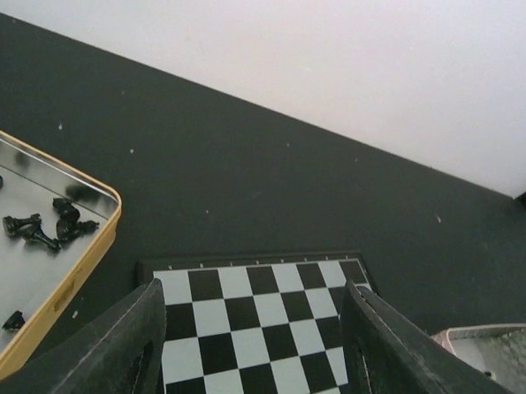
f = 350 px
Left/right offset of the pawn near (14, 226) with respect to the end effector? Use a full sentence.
Lining my fingers up with the pawn near (14, 226) takes a sideways move of 210 mm left.

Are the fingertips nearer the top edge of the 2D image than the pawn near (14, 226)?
No.

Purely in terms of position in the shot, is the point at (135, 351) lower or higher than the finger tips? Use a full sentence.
In the shot, the point at (135, 351) appears lower than the finger tips.

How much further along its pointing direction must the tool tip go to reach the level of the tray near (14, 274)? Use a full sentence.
Counting only the direction the gripper points, the tray near (14, 274) is ahead of the jaw tips by 152 mm.

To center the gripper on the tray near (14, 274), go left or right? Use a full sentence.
With respect to the fingers, the tray near (14, 274) is located on the left.

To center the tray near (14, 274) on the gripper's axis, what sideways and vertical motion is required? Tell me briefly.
Shift 203 mm left and 122 mm down.

